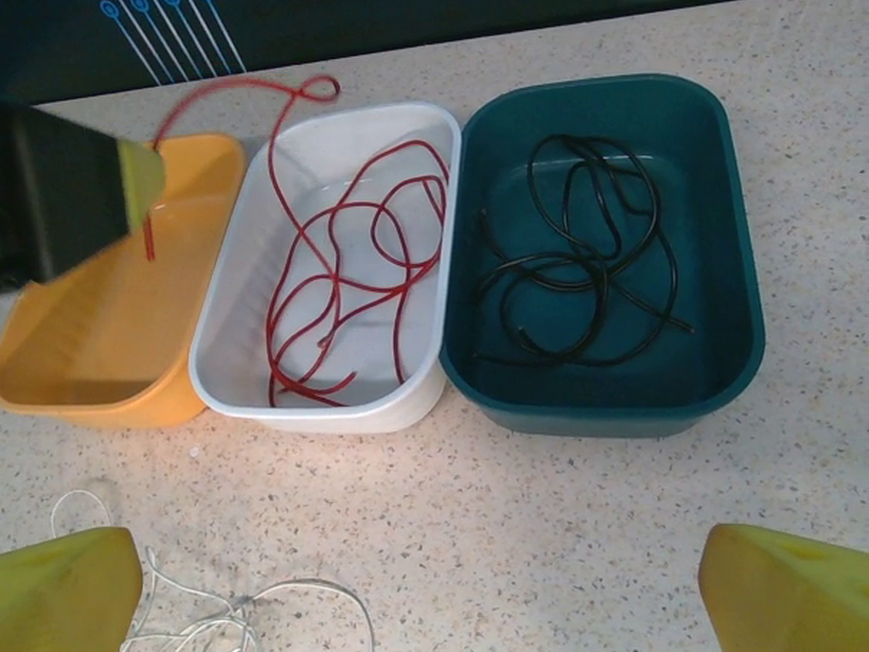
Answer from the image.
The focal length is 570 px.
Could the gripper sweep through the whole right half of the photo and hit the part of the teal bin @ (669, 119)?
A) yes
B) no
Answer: A
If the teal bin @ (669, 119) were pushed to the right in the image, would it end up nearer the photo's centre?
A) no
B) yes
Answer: A
